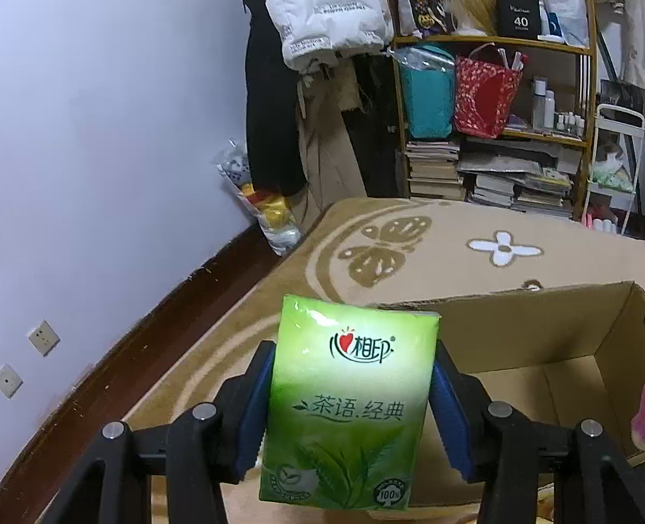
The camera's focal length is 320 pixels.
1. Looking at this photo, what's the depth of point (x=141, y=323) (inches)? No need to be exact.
about 40 inches
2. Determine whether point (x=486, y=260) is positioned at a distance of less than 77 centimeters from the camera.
yes
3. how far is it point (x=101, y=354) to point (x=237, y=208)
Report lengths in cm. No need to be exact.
about 78 centimeters
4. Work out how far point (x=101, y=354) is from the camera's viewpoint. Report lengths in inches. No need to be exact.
about 35 inches
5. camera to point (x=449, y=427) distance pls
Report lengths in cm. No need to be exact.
about 8 centimeters
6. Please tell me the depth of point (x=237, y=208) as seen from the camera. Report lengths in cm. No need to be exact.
about 129 centimeters
